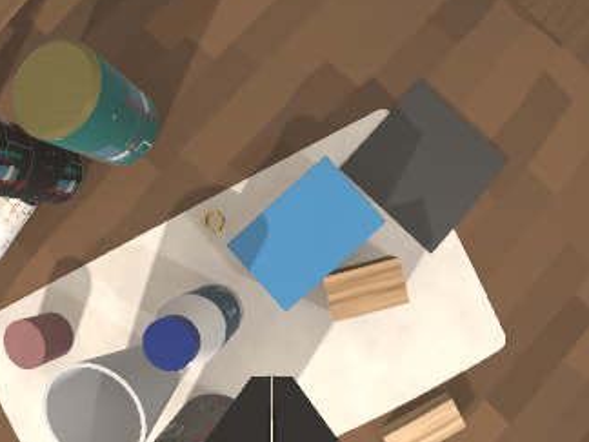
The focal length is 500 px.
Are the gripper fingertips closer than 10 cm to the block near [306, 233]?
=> No.
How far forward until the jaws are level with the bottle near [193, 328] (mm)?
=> Roughly 119 mm ahead of the tips.
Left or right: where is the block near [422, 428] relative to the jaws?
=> Should be right.
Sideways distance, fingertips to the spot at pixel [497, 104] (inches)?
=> Roughly 7.2 in to the right.
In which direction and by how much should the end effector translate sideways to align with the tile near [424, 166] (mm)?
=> 117 mm to the right, more or less.
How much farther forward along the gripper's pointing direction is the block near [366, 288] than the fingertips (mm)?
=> 184 mm or so.
